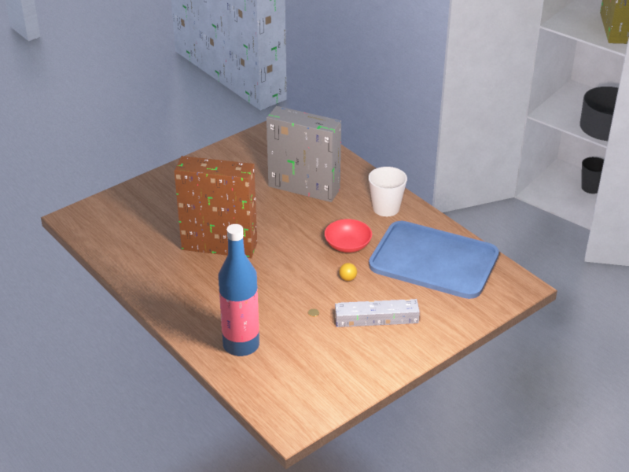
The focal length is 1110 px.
the box at (x=377, y=313) camera distance (m):
2.3
line length the bowl at (x=348, y=235) to the tray at (x=434, y=259) (m):
0.2
the bowl at (x=348, y=235) depth (from camera) (m):
2.6
point (x=514, y=371) z distance from camera (m):
3.1
distance from camera to point (x=290, y=167) (m):
2.7
point (x=181, y=214) vs point (x=37, y=181) farther:
point (x=37, y=181)
